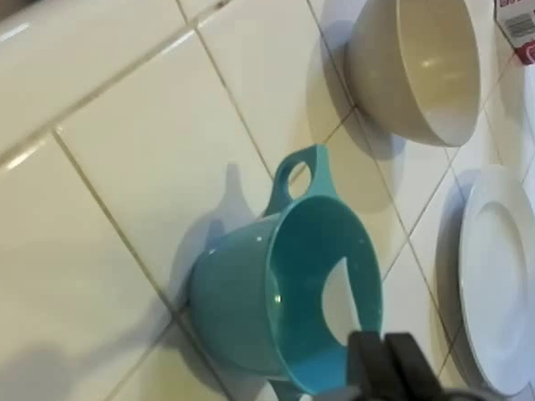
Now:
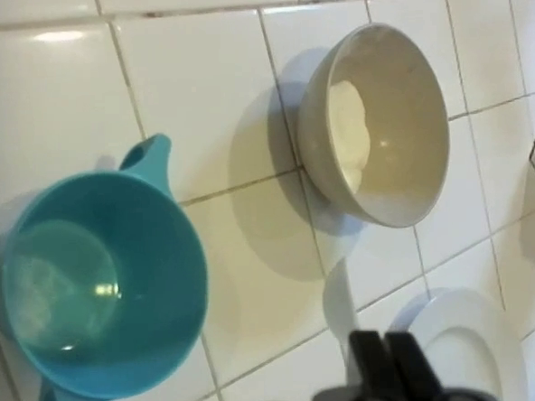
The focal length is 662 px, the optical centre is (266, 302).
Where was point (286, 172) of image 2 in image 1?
[347, 115]
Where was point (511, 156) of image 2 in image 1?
[482, 22]
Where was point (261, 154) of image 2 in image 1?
[328, 107]
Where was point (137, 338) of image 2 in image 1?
[318, 324]
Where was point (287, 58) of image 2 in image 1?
[322, 0]
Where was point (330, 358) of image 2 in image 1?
[410, 271]
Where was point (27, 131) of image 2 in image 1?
[172, 167]
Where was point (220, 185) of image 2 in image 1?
hidden
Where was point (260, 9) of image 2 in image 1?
out of view
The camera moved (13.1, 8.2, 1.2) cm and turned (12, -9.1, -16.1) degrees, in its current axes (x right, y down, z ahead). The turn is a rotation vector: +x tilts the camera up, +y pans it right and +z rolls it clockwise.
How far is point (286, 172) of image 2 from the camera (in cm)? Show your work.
Match in image 1: (347, 115)
Lens distortion: small
With the camera's turn undone = (347, 115) rotated by (-12, 9.1, 16.1) degrees = (482, 297)
Disparity in x = 482 - 286 = 196 px
Pixels from centre = 482 - 266 = 216 px
Depth = (focal length * move right - pixels from centre * move ahead) / disparity = (662 * 13.1 - 216 * 1.2) / 196 = (8672.2 - 259.2) / 196 = 8413 / 196 = 42.9 cm
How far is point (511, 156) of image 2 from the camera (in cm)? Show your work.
Match in image 1: (482, 22)
Lens distortion: small
With the camera's turn undone = (482, 22) rotated by (-12, 9.1, 16.1) degrees = (642, 243)
Disparity in x = 642 - 511 = 131 px
Pixels from centre = 642 - 266 = 376 px
Depth = (focal length * move right - pixels from centre * move ahead) / disparity = (662 * 13.1 - 376 * 1.2) / 131 = (8672.2 - 451.2) / 131 = 8221 / 131 = 62.8 cm
